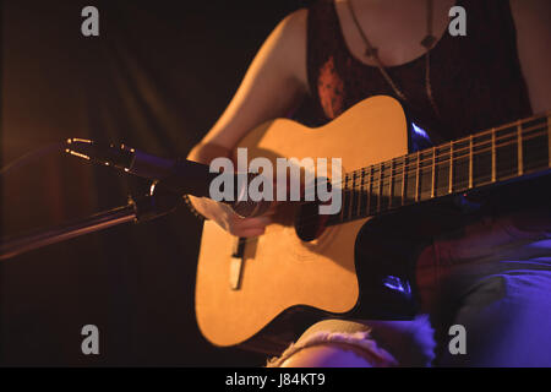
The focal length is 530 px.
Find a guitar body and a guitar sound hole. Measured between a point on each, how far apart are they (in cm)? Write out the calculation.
Guitar body: at (282, 246), depth ≈ 97.0 cm
Guitar sound hole: at (310, 222), depth ≈ 92.0 cm
Offset in the image plane ≈ 6.7 cm
Depth offset = 97.0 - 92.0 = 5.0 cm
Distance = sqrt(offset in the image plane^2 + depth offset^2) = sqrt(6.7^2 + 5.0^2) = 8.4 cm
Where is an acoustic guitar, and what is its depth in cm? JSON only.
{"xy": [365, 213], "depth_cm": 81.3}
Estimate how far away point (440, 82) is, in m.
0.864
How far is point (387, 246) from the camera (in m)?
0.807
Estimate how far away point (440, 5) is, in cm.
87.8
